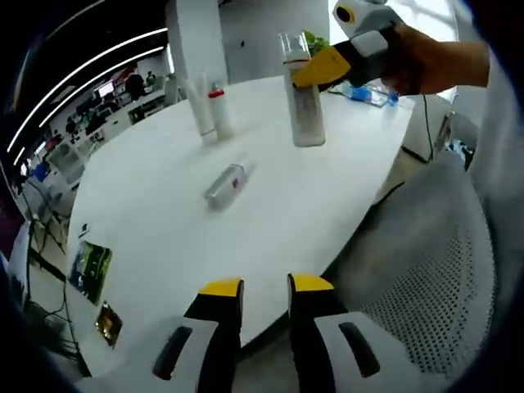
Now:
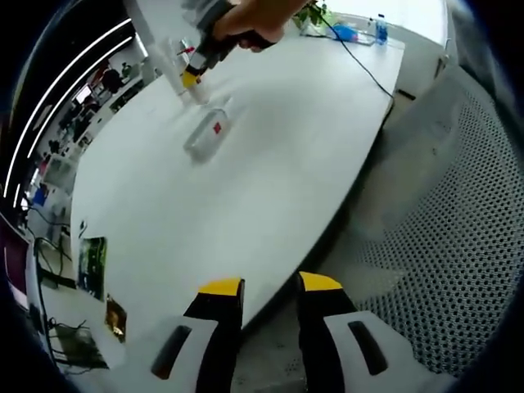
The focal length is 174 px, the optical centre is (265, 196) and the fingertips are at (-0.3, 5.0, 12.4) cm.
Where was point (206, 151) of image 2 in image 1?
[223, 201]
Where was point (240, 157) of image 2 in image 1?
[252, 214]
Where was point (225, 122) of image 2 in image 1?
[242, 178]
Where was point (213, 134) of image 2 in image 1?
[231, 188]
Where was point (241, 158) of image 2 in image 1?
[253, 215]
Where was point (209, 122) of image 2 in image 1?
[228, 176]
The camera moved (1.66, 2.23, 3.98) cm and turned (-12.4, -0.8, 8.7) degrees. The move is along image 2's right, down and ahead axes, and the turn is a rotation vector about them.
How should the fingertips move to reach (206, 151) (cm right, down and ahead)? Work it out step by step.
In image 1: (223, 201)
Lens distortion: too large to triangulate
Depth ~ 22.8 cm
Right of the camera ~ -8.2 cm
Down from the camera ~ -6.4 cm
From the fingertips = (right, down, depth) - fingertips = (-8.2, -6.4, 22.8) - (-0.3, 5.0, 12.4) = (-7.9, -11.4, 10.4) cm
If I closed now, would that point be between the fingertips? no
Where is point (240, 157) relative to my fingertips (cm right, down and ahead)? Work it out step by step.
In image 1: (252, 214)
Lens distortion: small
Without the rotation = (252, 214) rotated by (12.4, 0.8, -8.7) degrees = (254, 178)
Parallax in y = 178 - 157 = 21 px
Pixels from centre = 178 - 196 = -18 px
Depth = (focal length * move down - pixels from centre * move ahead) / parallax = (174 * 2.23 - (-18) * 3.98) / 21 = (388.02 - (-71.64)) / 21 = 459.66 / 21 = 21.9 cm
Right of the camera = (x - centre x) * depth / focal length = (240 - 265) * 21.9 / 174 = -3.1 cm
Down from the camera = (y - centre y) * depth / focal length = (157 - 196) * 21.9 / 174 = -4.9 cm
From the fingertips = (right, down, depth) - fingertips = (-3.1, -4.9, 21.9) - (-0.3, 5.0, 12.4) = (-2.8, -9.9, 9.5) cm
If I closed now, would that point be between the fingertips? no
